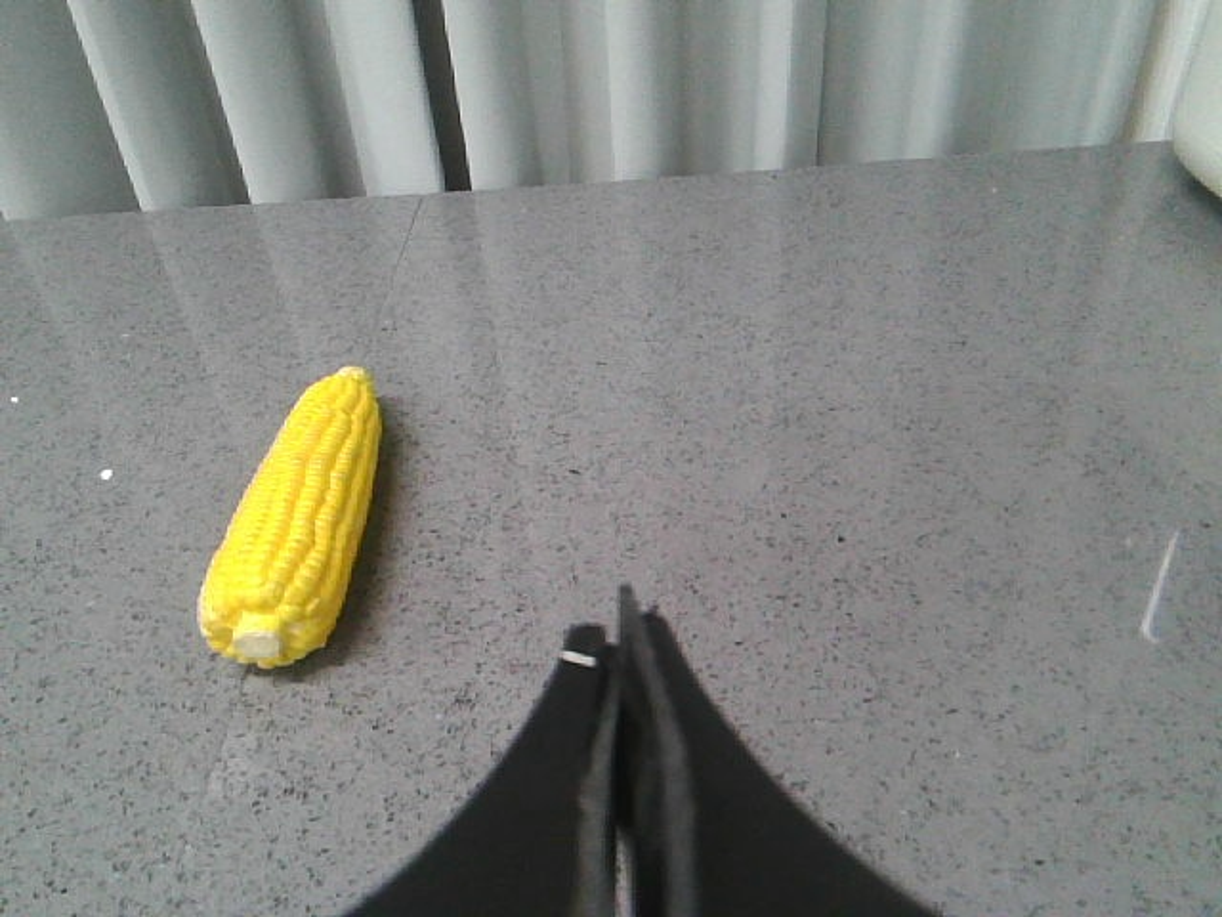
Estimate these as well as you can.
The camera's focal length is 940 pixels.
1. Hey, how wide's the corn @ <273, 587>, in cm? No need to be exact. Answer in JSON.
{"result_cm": 5}
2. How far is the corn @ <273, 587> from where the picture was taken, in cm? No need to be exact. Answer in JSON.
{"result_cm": 33}
